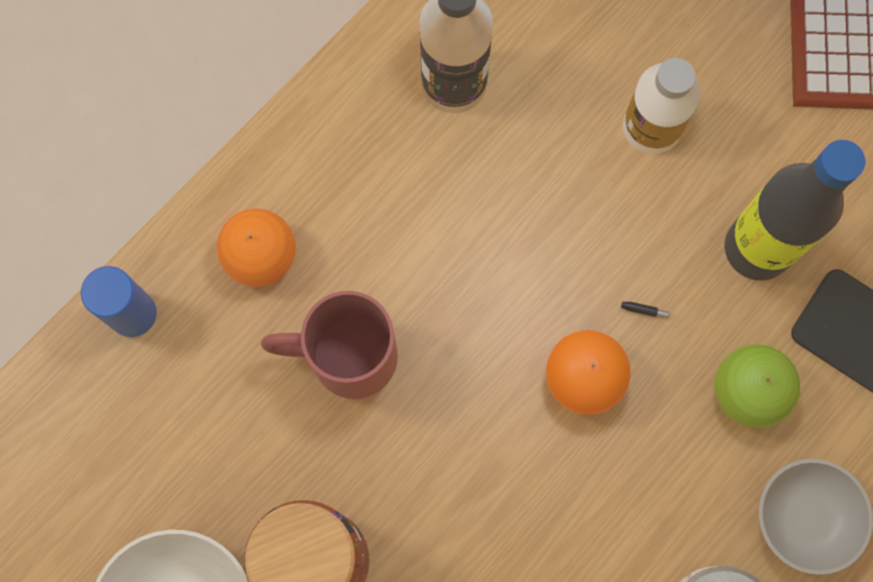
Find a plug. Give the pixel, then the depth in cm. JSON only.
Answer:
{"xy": [644, 309], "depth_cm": 105.4}

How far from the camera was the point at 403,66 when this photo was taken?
111.4cm

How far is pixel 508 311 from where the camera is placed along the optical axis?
106.3 centimetres

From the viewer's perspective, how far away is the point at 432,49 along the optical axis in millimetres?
987

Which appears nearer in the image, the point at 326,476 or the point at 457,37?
the point at 457,37

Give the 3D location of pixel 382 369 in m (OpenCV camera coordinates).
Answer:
(-0.043, 0.062, 0.971)

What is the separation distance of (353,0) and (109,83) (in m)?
0.39

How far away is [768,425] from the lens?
1002 millimetres

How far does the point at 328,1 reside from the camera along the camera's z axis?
1899mm

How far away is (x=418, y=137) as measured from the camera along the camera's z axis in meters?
1.10

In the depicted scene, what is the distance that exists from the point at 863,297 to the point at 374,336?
0.42 m

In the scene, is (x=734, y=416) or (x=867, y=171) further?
(x=867, y=171)

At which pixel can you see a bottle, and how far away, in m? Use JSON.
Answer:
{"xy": [793, 212], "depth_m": 0.917}

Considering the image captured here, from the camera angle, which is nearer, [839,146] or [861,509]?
[839,146]

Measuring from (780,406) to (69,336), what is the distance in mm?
596

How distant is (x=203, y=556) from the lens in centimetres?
100.0

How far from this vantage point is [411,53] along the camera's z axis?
111.7 cm

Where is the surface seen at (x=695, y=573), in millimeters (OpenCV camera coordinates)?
(207, 226, 987)

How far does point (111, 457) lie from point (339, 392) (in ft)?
0.66
